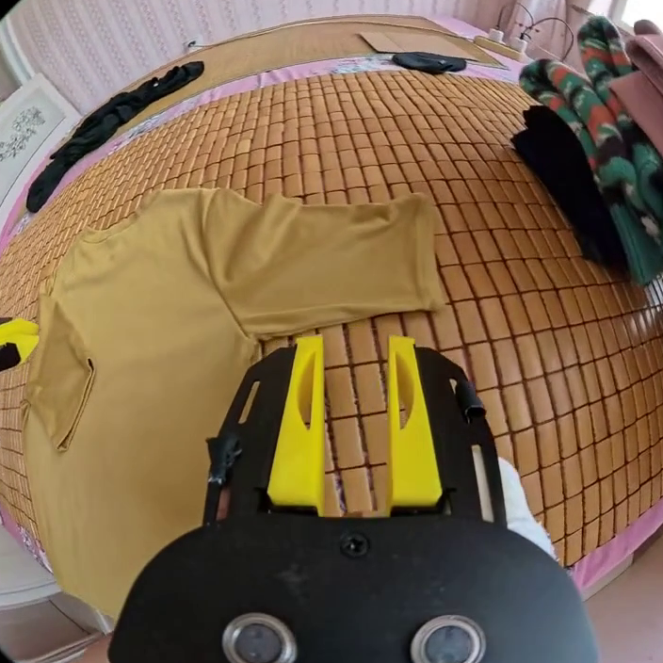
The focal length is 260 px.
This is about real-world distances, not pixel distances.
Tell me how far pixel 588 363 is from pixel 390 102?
0.482 metres

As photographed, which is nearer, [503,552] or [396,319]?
[503,552]

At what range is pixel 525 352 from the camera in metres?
0.204

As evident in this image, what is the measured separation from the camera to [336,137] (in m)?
0.319

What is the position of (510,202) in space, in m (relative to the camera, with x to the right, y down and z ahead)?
(0.218, -0.163, 0.258)

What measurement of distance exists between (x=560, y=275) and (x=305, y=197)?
30.7 centimetres

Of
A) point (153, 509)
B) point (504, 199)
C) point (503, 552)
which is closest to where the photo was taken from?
point (503, 552)

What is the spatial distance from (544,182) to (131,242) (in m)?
0.586

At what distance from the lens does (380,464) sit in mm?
192

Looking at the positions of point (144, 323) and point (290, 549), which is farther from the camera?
point (144, 323)

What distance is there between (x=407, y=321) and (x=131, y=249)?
0.370 m

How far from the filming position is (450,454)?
0.207 ft

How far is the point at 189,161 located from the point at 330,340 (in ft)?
1.258

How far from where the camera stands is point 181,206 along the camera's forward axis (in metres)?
0.312

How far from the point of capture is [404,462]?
63mm

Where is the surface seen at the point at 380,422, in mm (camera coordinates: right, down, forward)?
(39, 73, 202)

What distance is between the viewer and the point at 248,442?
0.072 m

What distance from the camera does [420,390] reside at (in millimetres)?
83

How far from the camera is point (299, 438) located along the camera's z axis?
2.85 inches

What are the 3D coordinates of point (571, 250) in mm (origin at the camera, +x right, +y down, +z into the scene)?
(288, -102, 230)

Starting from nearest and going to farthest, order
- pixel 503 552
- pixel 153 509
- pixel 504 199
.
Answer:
pixel 503 552 < pixel 153 509 < pixel 504 199

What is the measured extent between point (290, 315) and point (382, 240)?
0.118 metres
